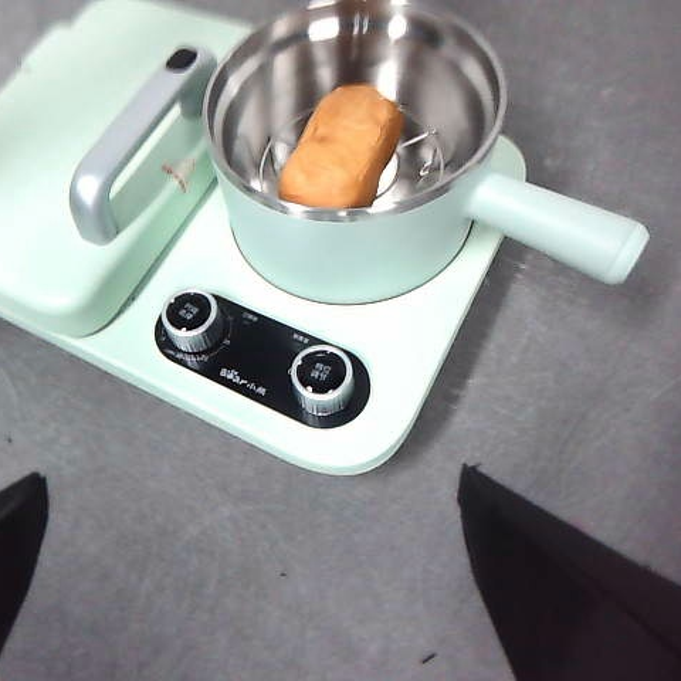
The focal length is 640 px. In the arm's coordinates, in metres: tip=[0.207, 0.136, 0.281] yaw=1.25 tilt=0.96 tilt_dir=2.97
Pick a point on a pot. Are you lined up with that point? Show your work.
Pot: pixel (356, 254)
Where the gripper would land if lowered straight down: (347, 661)
Error right in the picture: about 0.025 m
Error up in the picture: about 0.178 m
Picture right, in the arm's axes = (cos(yaw), sin(yaw)) = (cos(1.25), sin(1.25)) = (0.315, 0.949)
Picture up, in the arm's axes = (-sin(yaw), cos(yaw)) = (-0.949, 0.315)
Move = error right * picture right + error up * picture up = 0.025 * (0.315, 0.949) + 0.178 * (-0.949, 0.315) = (-0.161, 0.080) m
Goal = tip + move = (0.207, 0.136) + (-0.161, 0.080) = (0.046, 0.216) m
Distance to move = sqrt((-0.161)^2 + 0.080^2) = 0.180 m
Lined up (within 0.02 m)? 0.180 >= 0.02, so no
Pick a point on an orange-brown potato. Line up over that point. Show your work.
Orange-brown potato: pixel (341, 144)
Where the gripper would land if lowered straight down: (347, 661)
Error right in the picture: about 0.022 m
Error up in the picture: about 0.219 m
Picture right, in the arm's axes = (cos(yaw), sin(yaw)) = (cos(1.25), sin(1.25)) = (0.315, 0.949)
Picture up, in the arm's axes = (-sin(yaw), cos(yaw)) = (-0.949, 0.315)
Move = error right * picture right + error up * picture up = 0.022 * (0.315, 0.949) + 0.219 * (-0.949, 0.315) = (-0.201, 0.090) m
Goal = tip + move = (0.207, 0.136) + (-0.201, 0.090) = (0.006, 0.226) m
Distance to move = sqrt((-0.201)^2 + 0.090^2) = 0.220 m
Already lined up (within 0.02 m)? 0.220 >= 0.02, so no
